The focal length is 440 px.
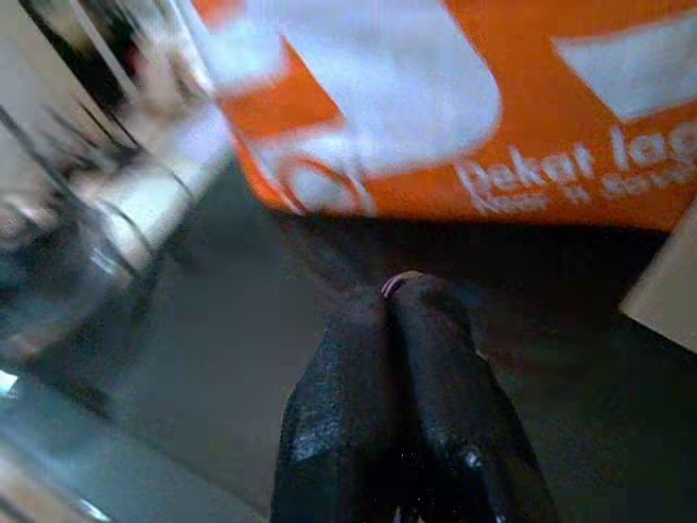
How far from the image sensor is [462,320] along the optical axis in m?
0.083

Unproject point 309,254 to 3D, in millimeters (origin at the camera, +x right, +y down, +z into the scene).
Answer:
(-24, -1, 288)

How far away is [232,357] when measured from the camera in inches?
10.13

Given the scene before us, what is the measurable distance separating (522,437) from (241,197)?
307 mm

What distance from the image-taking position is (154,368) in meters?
0.267

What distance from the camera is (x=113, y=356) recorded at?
281 millimetres

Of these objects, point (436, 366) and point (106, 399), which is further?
point (106, 399)

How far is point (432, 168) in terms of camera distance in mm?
211

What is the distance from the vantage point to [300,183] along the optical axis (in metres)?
0.268

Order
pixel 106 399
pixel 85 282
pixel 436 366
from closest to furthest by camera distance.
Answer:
pixel 436 366 < pixel 106 399 < pixel 85 282

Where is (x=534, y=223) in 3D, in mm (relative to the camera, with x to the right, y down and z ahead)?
(105, -18, 246)

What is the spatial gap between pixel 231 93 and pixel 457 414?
222 millimetres

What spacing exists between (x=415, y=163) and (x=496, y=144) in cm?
4.0

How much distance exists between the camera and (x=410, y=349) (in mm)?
70

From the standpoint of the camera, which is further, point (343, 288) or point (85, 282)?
point (85, 282)

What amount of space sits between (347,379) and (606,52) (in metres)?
0.146

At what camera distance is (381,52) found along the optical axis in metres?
0.174

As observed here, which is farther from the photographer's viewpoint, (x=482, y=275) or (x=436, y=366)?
(x=482, y=275)

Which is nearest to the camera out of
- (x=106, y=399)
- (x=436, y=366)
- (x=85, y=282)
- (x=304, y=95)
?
(x=436, y=366)

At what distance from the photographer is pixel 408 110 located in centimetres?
19.0

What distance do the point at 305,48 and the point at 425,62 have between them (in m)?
0.054

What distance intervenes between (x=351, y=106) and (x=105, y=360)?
0.724 ft

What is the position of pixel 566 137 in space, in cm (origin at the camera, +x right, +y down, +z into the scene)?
(8.7, -4.7, 17.4)
